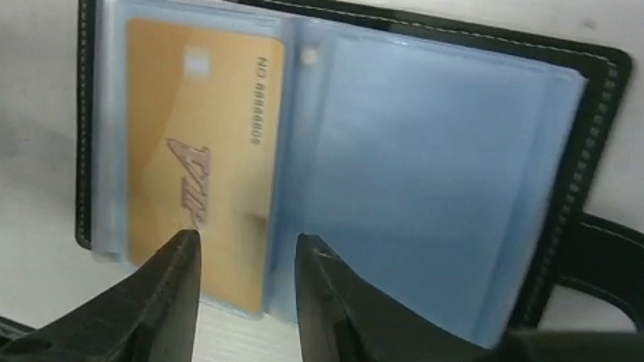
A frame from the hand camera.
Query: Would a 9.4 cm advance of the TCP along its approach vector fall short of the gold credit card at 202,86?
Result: no
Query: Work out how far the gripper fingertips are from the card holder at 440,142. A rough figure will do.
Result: 6 cm
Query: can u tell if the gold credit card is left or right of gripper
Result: left
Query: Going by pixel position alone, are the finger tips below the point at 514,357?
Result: no
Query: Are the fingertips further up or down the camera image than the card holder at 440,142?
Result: down
